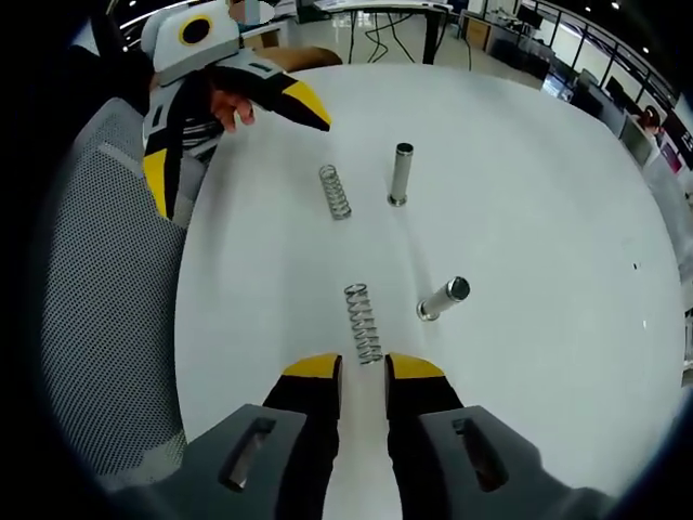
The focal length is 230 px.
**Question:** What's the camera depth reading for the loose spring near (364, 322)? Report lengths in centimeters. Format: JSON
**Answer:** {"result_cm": 14.8}

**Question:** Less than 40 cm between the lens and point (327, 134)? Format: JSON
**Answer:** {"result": true}

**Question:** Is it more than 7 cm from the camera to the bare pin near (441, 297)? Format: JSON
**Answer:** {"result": true}

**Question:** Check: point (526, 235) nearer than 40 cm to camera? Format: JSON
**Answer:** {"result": true}

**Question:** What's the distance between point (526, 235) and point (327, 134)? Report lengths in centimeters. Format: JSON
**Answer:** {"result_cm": 23.2}

